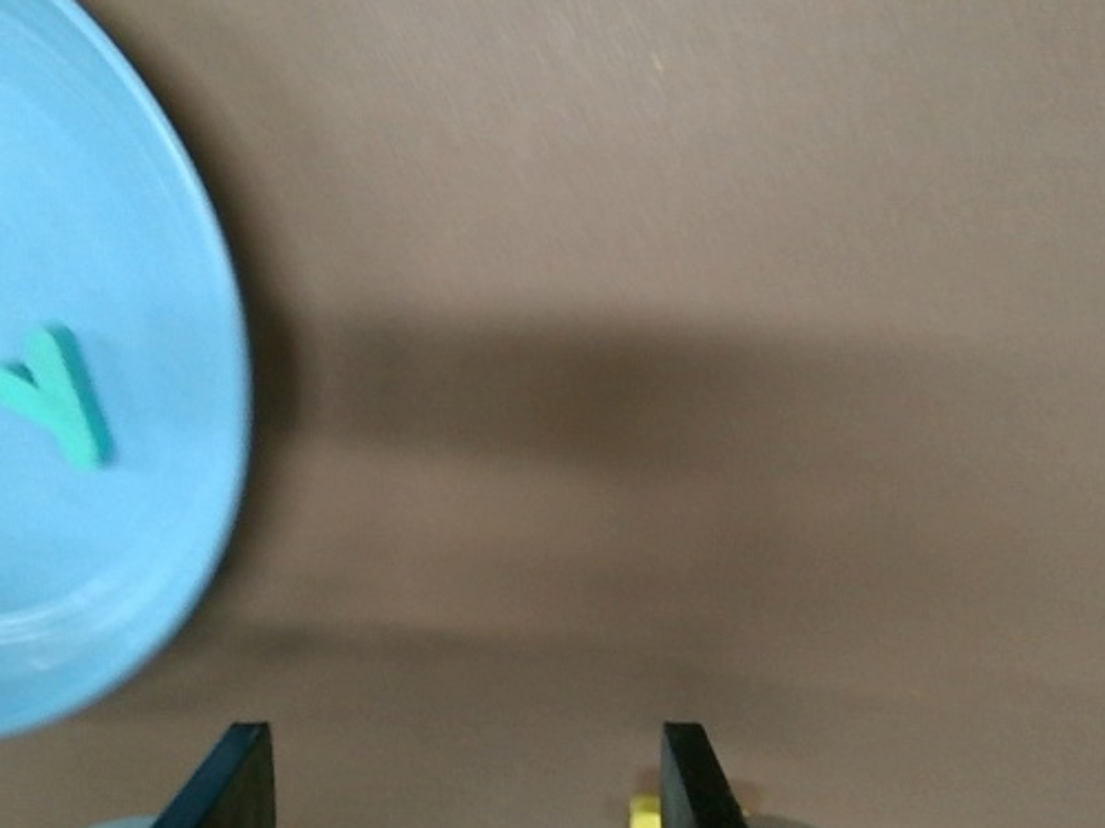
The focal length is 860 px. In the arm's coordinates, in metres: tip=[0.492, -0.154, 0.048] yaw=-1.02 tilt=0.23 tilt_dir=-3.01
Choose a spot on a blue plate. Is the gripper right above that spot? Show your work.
Blue plate: at (138, 623)
Spot straight below the gripper: (499, 614)
Error right in the picture ≈ -0.084 m
Error up in the picture ≈ 0.006 m
Picture right, in the arm's axes = (cos(yaw), sin(yaw)) = (cos(-1.02), sin(-1.02)) = (0.523, -0.852)
Picture up, in the arm's axes = (-sin(yaw), cos(yaw)) = (0.852, 0.523)
Move = error right × picture right + error up × picture up = -0.084 × (0.523, -0.852) + 0.006 × (0.852, 0.523) = (-0.039, 0.075) m
New position = tip + move = (0.492, -0.154) + (-0.039, 0.075) = (0.453, -0.079) m
Length of the move = √((-0.039)² + 0.075²) = 0.085 m
Lined up (within 0.02 m)? 0.085 ≥ 0.02, so no
